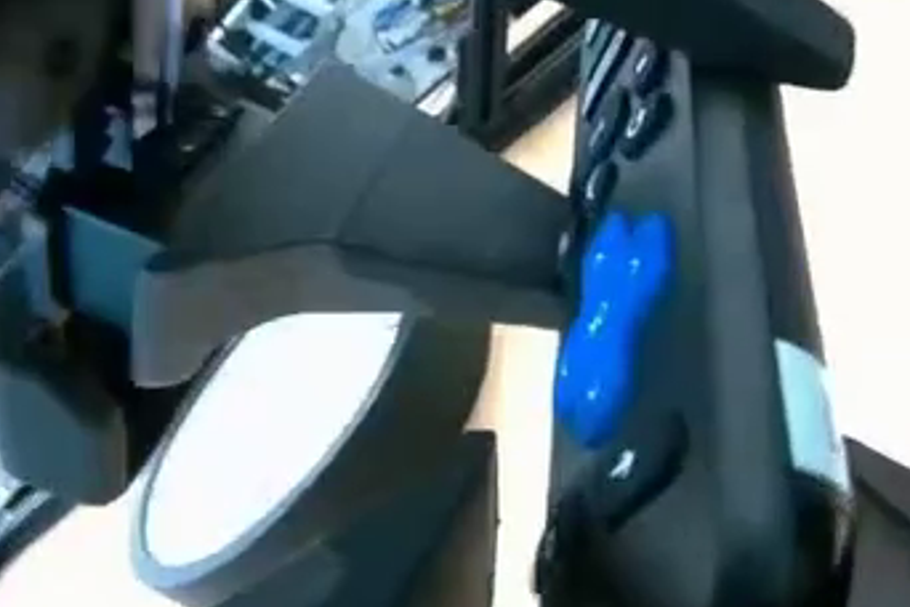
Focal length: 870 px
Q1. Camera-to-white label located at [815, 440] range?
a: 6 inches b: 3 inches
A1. b: 3 inches

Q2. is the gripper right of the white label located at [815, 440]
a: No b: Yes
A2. a: No

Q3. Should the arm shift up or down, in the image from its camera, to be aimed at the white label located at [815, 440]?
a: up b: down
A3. a: up

